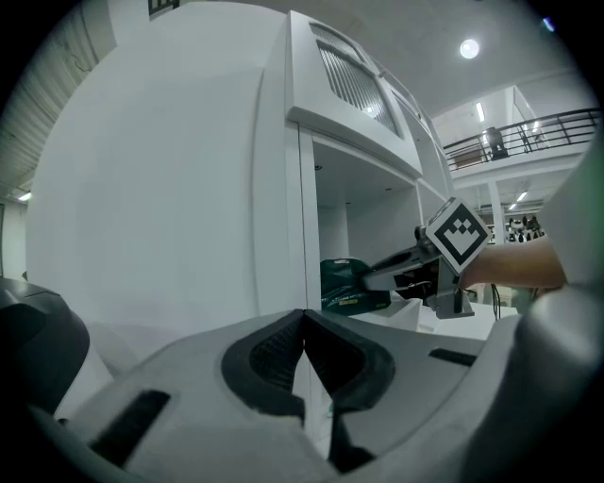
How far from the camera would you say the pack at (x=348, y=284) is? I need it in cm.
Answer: 20.5
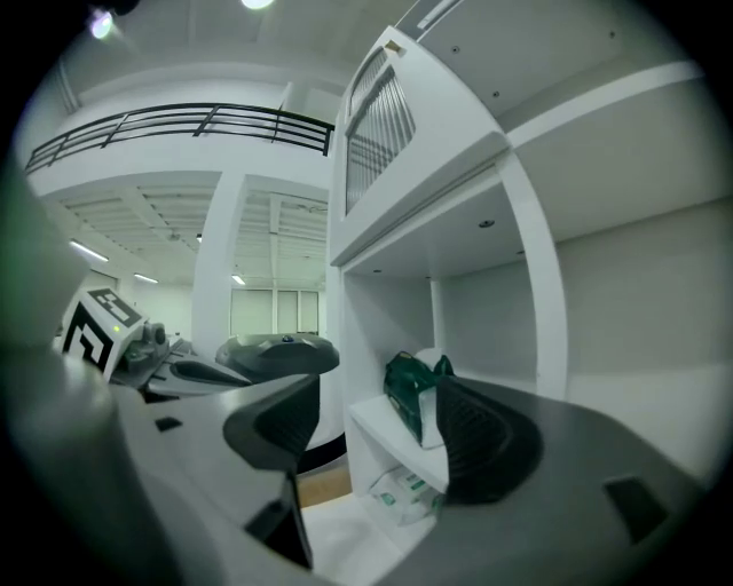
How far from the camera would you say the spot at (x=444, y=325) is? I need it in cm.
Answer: 38.5
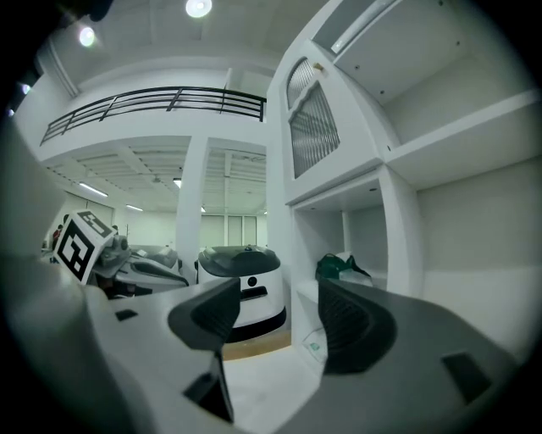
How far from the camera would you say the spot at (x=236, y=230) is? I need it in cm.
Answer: 433.5
